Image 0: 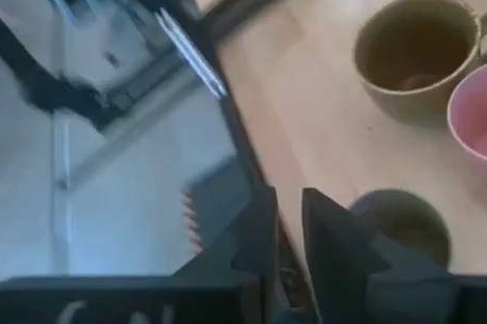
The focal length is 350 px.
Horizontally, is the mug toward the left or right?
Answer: right
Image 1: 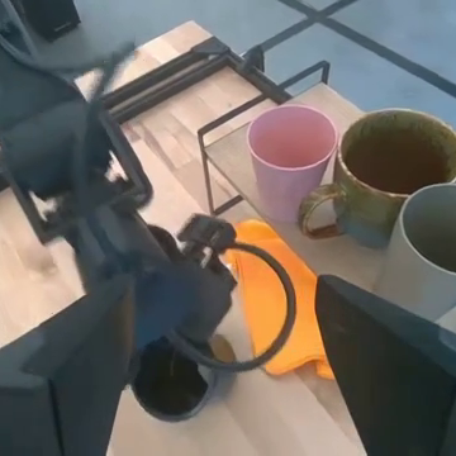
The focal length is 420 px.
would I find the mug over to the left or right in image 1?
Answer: right
